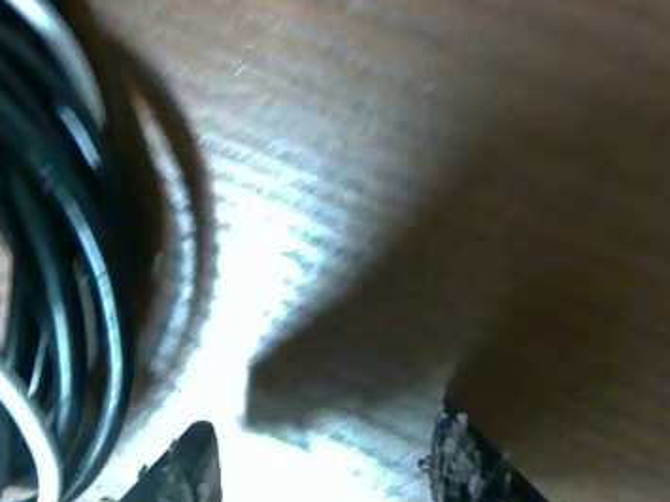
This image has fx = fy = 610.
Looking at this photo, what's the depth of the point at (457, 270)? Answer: roughly 0.088 m
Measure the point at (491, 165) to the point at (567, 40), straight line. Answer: roughly 0.018 m
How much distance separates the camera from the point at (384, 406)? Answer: roughly 0.096 m
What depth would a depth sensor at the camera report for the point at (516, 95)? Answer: roughly 0.080 m
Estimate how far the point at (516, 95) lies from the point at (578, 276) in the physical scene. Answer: roughly 0.026 m
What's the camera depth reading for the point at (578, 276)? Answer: roughly 0.085 m
